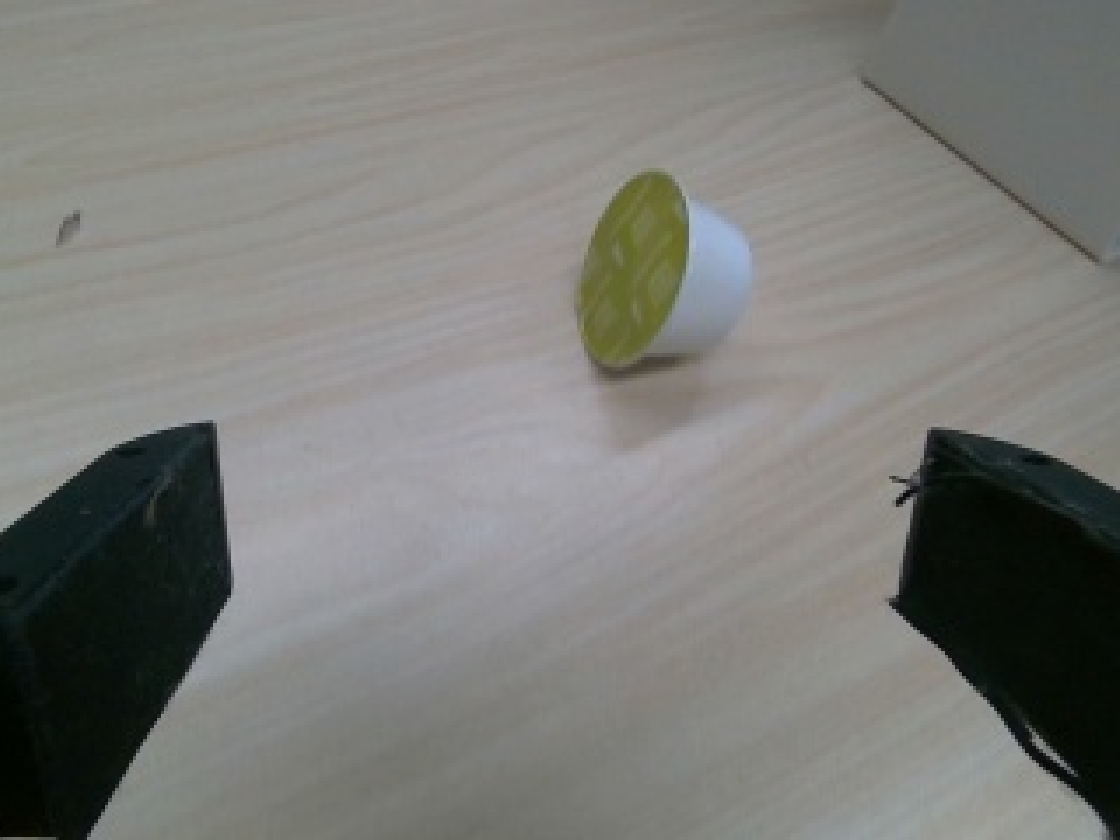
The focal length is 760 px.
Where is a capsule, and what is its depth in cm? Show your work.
Location: (666, 267)
Edges: (600, 365), (712, 208)
Size in the image = sqrt((712 - 600)^2 + (365 - 208)^2) = 193 px
Physical size: about 5.1 cm
Depth = focal length * physical size / size in the image = 760 * 5.1 / 193 = 20.1 cm
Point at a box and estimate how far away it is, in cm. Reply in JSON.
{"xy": [1055, 106], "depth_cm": 26.6}
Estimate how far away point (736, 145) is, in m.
0.294
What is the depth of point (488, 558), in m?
0.184
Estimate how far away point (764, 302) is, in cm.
24.4
